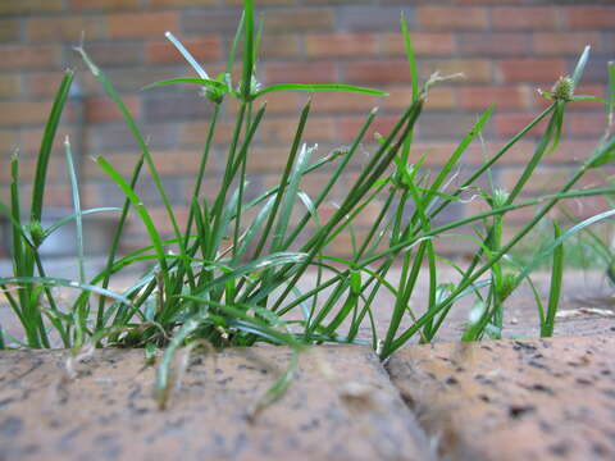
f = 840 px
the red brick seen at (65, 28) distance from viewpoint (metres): 2.36
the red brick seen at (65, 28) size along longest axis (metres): 0.22
